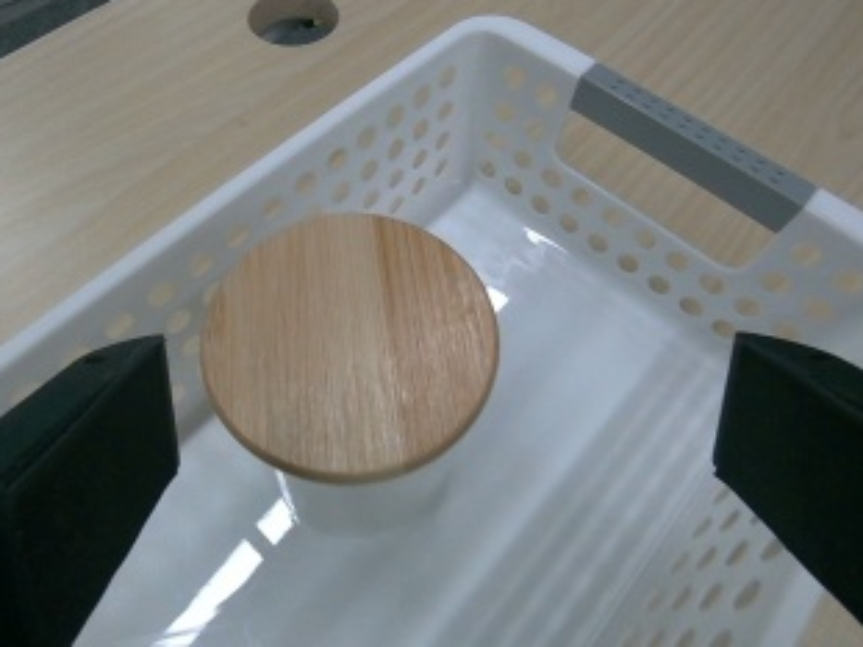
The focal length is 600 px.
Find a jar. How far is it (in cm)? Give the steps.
Location: (353, 356)
Endpoints: (201, 348), (498, 348)
Size in pixels = 498 - 201 = 297 px
Actual size ≈ 6.6 cm
Distance from the camera = focal length * actual size / size in pixels = 600 * 6.6 / 297 = 13.3 cm
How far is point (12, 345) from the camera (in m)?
0.15
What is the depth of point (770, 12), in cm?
33.8
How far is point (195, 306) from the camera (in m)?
0.18
